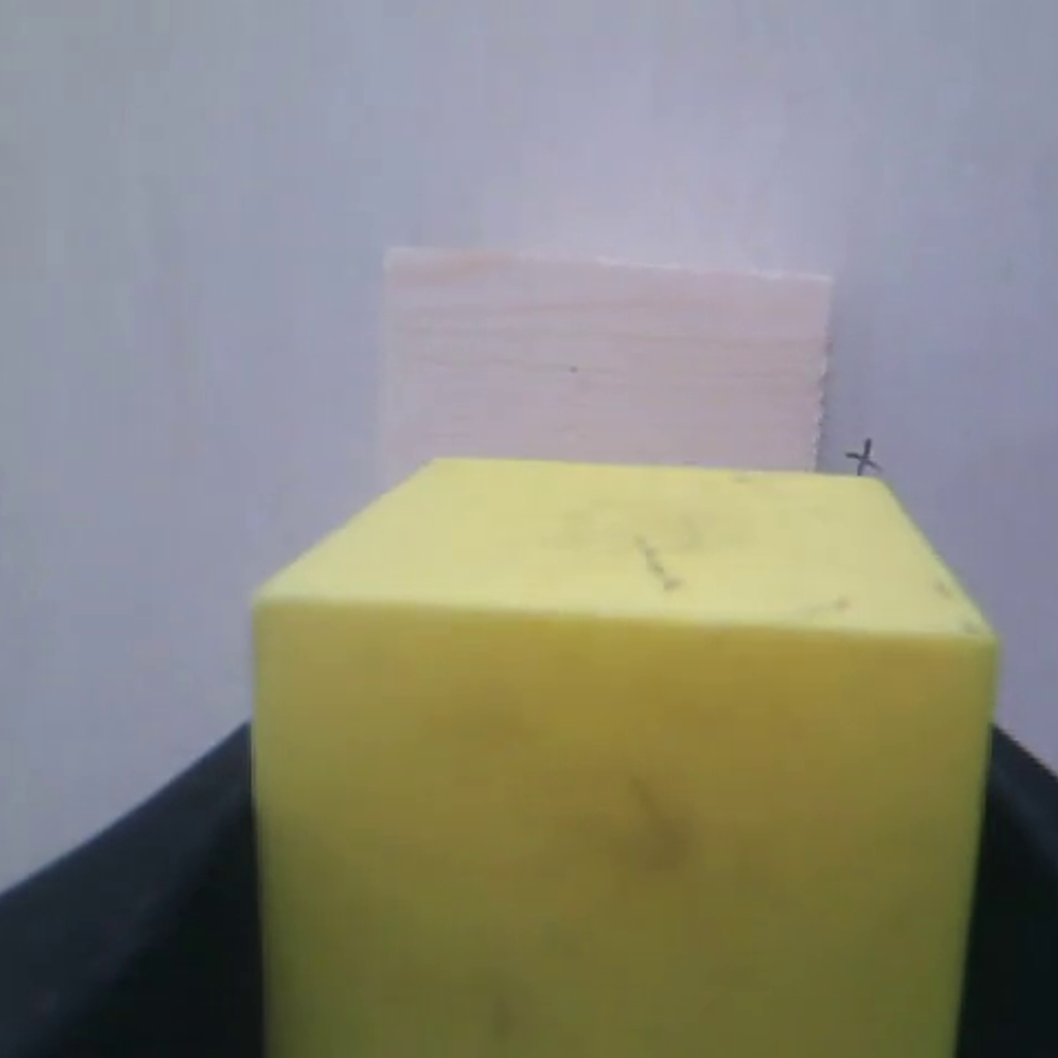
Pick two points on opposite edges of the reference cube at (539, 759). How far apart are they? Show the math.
Physical span ≈ 6.0 cm
Edge pixels: (256, 759), (986, 759)
Span in pixels = 986 − 256 = 730 px
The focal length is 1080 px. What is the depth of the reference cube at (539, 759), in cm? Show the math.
Distance = focal length × physical span / span in pixels = 1080 × 6.0 / 730 = 8.9 cm
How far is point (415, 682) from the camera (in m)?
0.089
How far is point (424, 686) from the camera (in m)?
0.089
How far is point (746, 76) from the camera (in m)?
0.256
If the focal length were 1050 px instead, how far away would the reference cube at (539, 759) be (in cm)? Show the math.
Distance = focal length × physical span / span in pixels = 1050 × 6.0 / 730 = 8.6 cm
